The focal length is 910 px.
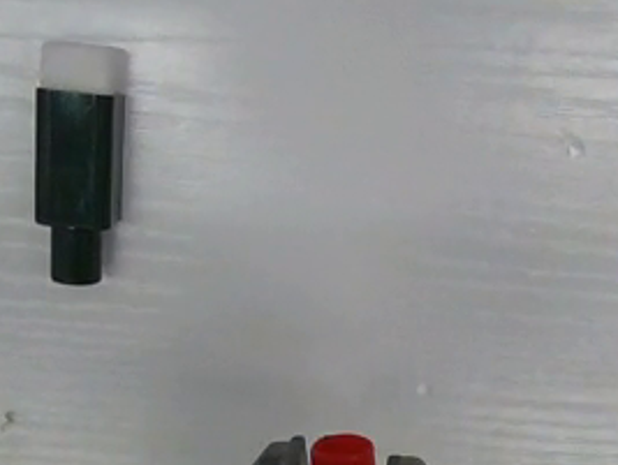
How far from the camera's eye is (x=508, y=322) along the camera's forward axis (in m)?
0.174

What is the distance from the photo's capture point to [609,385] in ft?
0.576

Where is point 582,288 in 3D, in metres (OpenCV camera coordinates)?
(0.053, 0.011, 0.173)

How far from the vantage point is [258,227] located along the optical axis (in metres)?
0.171

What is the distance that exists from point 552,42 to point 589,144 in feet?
0.064

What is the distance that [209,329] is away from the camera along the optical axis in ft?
0.570

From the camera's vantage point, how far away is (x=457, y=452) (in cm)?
17.8

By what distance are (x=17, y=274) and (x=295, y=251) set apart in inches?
2.02

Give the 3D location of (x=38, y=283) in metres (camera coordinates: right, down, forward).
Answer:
(-0.050, 0.010, 0.172)

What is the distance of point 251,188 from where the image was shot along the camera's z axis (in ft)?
0.557

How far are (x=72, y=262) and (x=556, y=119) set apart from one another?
0.091 metres

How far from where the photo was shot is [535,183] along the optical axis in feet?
0.557

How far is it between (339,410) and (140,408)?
0.039 metres

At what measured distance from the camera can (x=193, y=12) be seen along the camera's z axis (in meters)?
0.165

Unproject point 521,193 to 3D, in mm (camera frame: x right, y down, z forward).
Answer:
(40, -7, 170)

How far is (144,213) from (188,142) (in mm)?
15

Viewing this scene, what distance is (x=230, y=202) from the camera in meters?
0.170

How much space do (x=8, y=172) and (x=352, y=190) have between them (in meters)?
0.062
